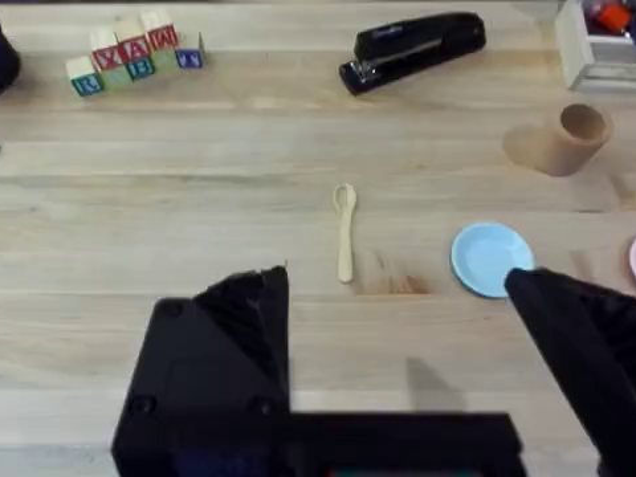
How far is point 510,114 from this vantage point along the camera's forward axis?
0.571 m

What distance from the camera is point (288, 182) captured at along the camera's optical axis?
52.3 centimetres

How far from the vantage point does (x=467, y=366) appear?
449mm

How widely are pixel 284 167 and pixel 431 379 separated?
10.37 inches

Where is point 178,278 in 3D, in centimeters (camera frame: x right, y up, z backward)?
(-13.9, -4.0, -47.2)

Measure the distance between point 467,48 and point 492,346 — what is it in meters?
0.362

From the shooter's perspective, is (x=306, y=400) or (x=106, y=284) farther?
(x=106, y=284)

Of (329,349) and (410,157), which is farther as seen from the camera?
(410,157)

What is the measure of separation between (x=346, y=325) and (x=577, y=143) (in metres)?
0.285

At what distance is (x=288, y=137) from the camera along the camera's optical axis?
1.795 ft

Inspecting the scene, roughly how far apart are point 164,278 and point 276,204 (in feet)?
0.451

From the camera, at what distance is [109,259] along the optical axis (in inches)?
18.82

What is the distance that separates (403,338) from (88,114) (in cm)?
43.3

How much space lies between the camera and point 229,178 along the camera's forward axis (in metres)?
0.522

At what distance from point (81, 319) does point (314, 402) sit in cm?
23.6

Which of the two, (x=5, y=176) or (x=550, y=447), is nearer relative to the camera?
(x=550, y=447)

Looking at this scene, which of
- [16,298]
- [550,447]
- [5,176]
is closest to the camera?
[550,447]

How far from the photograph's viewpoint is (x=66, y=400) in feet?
1.384

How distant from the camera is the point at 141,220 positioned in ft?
1.630

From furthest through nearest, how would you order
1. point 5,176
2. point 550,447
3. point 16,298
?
1. point 5,176
2. point 16,298
3. point 550,447

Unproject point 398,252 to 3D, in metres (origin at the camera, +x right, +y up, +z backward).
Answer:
(0.080, -0.014, -0.493)

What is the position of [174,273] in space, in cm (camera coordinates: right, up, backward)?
(-14.4, -3.5, -47.5)

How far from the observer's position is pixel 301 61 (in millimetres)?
596
